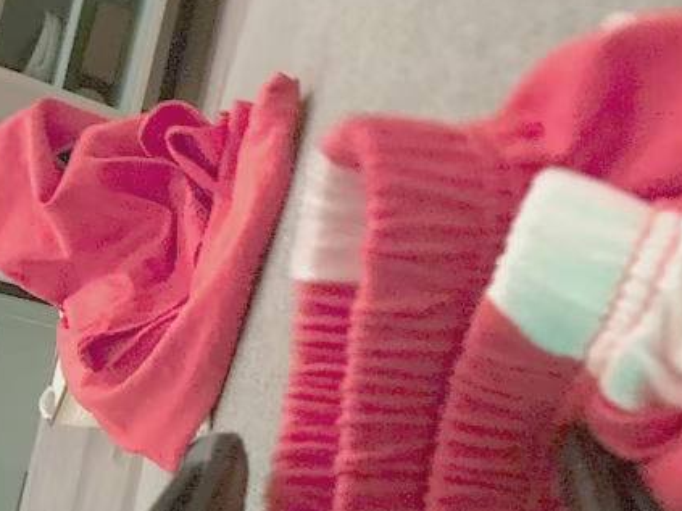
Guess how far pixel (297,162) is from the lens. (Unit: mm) 300 millimeters
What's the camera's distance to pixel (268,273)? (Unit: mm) 302 millimeters
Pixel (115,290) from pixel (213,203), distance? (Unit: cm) 5.6 centimeters
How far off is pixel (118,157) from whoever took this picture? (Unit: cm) 35.7 centimeters
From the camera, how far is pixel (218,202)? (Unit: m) 0.338 meters
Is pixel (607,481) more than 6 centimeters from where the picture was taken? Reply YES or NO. YES
